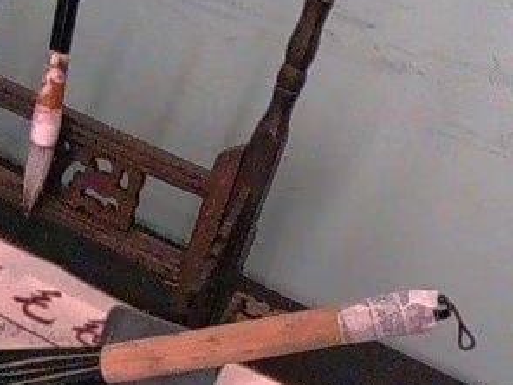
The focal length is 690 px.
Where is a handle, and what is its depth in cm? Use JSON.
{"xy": [411, 311], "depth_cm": 22.1}
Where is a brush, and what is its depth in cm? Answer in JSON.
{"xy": [49, 97], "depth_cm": 30.6}
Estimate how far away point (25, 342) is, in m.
0.332
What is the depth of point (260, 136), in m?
0.300
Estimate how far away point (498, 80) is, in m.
0.381
